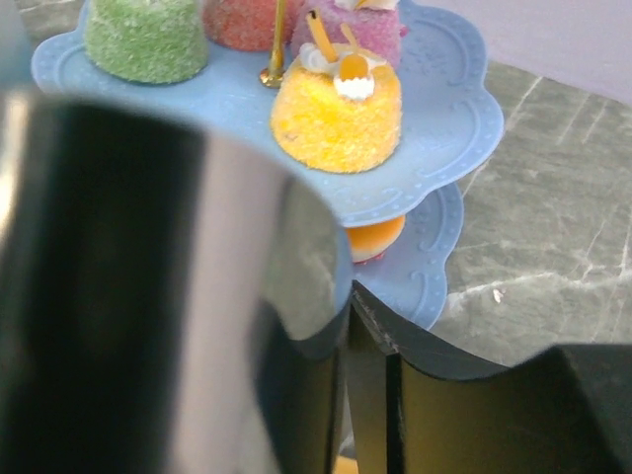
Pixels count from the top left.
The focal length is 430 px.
Prompt: Quick one: depth of the surface at <492, 222>?
Response: Approx. 31.7 centimetres.

Prompt: Please report how much more distance separates the camera from the surface at <558, 77> than from the surface at <46, 22>.
Response: Approx. 7.0 centimetres.

Prompt: Who's closer to the camera, the surface at <570, 24> or the surface at <308, 141>?
Response: The surface at <308, 141>.

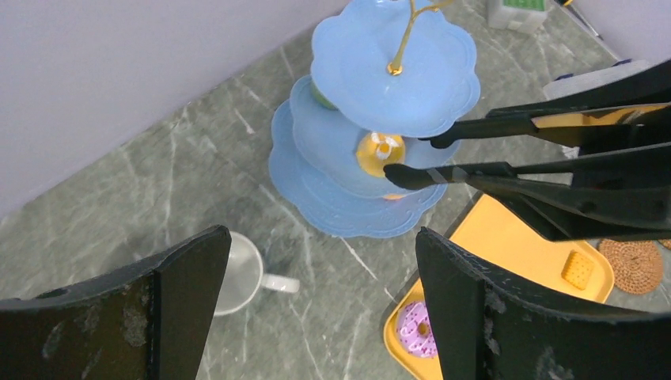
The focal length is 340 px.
Prompt: Quick one: depth of the surface at <237, 224>?
Response: Approx. 46.5 centimetres.

Prompt: Please report how much more distance separates the camera from the surface at <503, 153> than from the surface at <71, 224>.
Response: Approx. 9.7 centimetres.

Prompt: Who's closer to the camera, the surface at <188, 161> or the surface at <562, 124>?
Response: The surface at <562, 124>.

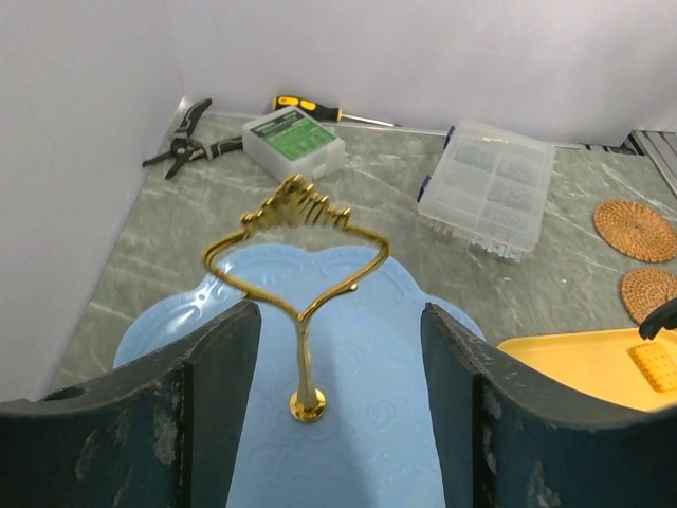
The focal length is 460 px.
Prompt: Quick one: depth of the surface at <654, 234>?
Response: Approx. 56.0 centimetres.

Prompt: Please report how much more distance separates the camera from the surface at <60, 198> than from the surface at <306, 469>.
Response: Approx. 24.0 centimetres.

Prompt: Who's closer to the camera, the surface at <361, 224> or the surface at <76, 38>?
Response: The surface at <76, 38>.

